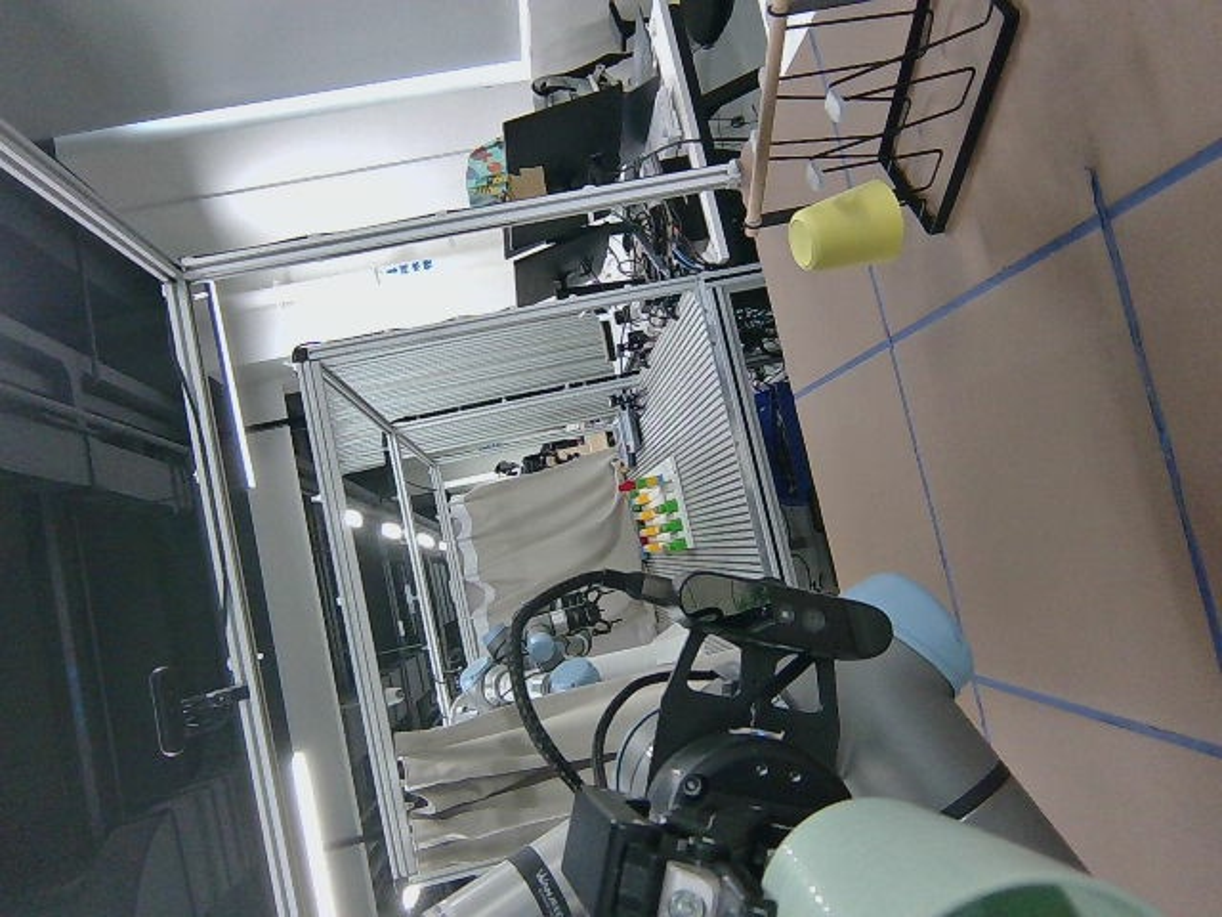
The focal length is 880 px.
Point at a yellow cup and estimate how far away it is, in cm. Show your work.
Position in the image: (854, 228)
Opposite edges: (793, 255), (901, 211)
Span in pixels = √((901 − 793)² + (255 − 211)²) = 117 px
Real span ≈ 10.2 cm
Depth = focal length × real span / span in pixels = 880 × 10.2 / 117 = 76.7 cm
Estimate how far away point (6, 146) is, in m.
0.97
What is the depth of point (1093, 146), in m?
0.64
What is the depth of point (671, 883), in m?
0.25
